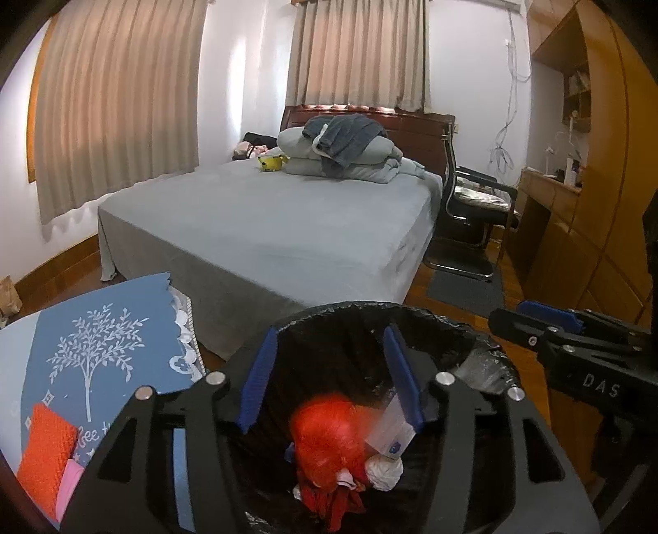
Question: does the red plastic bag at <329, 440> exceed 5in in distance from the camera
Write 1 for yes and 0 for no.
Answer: 1

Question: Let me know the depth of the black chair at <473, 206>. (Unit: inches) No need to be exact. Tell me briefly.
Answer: Roughly 51in from the viewpoint.

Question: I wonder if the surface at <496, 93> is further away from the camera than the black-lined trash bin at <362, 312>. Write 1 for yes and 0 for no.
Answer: 1

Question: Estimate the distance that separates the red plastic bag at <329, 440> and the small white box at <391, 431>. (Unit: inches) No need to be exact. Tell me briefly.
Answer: Straight line: 3in.

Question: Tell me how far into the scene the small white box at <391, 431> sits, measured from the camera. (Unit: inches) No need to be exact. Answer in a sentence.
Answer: It's roughly 11in from the lens.

